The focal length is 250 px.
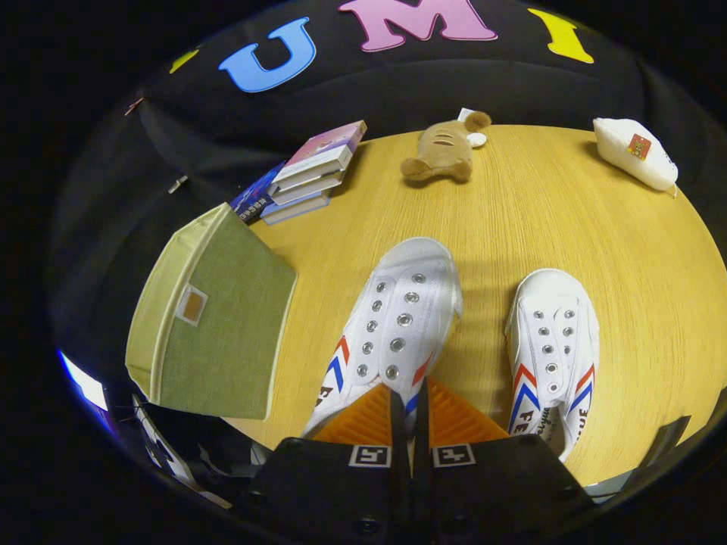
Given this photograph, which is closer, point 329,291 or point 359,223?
point 329,291

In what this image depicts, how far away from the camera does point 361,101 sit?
0.552 meters

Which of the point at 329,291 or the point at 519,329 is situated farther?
the point at 329,291

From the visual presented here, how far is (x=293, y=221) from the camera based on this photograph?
503 millimetres

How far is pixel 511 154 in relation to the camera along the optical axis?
0.370 metres

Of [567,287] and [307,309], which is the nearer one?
[567,287]

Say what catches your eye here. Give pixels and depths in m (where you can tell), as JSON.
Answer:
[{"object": "white pouch", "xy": [636, 151]}, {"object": "round wooden table", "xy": [528, 204], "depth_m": 0.285}, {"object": "brown plush toy", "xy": [443, 151], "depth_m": 0.353}, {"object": "green fabric storage box", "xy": [216, 325], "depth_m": 0.242}]

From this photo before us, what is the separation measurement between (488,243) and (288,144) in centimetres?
81.1

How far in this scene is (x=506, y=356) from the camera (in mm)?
196

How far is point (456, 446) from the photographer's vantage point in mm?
59

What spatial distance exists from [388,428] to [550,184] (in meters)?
0.424

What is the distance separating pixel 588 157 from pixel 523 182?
0.208 m

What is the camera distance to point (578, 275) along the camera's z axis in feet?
0.657

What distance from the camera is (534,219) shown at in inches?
10.56

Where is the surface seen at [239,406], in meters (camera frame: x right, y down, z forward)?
(-0.164, 0.182, 0.235)

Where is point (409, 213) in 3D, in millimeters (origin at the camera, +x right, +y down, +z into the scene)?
(68, -104, 368)

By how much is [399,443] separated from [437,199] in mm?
372

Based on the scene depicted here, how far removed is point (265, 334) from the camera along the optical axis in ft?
1.019
